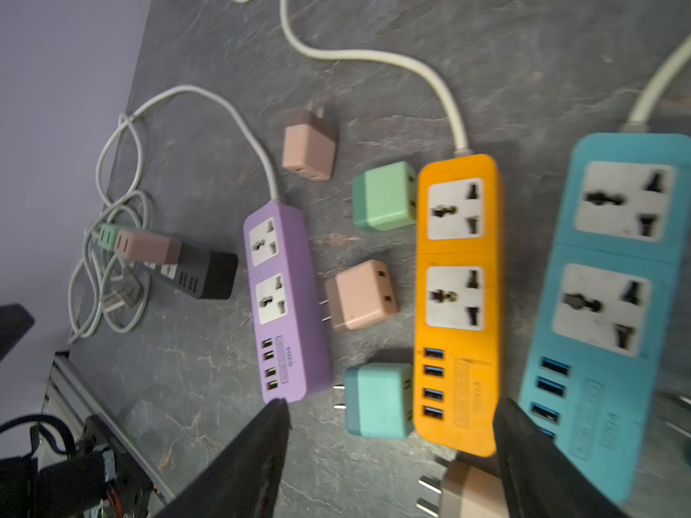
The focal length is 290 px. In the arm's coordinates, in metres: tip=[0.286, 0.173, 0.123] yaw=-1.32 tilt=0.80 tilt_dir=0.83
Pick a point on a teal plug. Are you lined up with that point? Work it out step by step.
Teal plug: pixel (378, 383)
Going straight down, the gripper lands at: (457, 368)
Gap right in the image: about -0.054 m
Gap up in the image: about -0.015 m
Image right, in the arm's axes = (cos(yaw), sin(yaw)) = (cos(-1.32), sin(-1.32)) = (0.248, -0.969)
Image up, in the arm's axes = (-sin(yaw), cos(yaw)) = (0.969, 0.248)
Move = gap right * image right + gap up * image up = -0.054 * (0.248, -0.969) + (-0.015) * (0.969, 0.248) = (-0.028, 0.049) m
New position = tip + move = (0.286, 0.173) + (-0.028, 0.049) = (0.258, 0.222) m
Distance to move = sqrt((-0.028)^2 + 0.049^2) = 0.056 m
Lined up (within 0.02 m)? 0.056 >= 0.02, so no
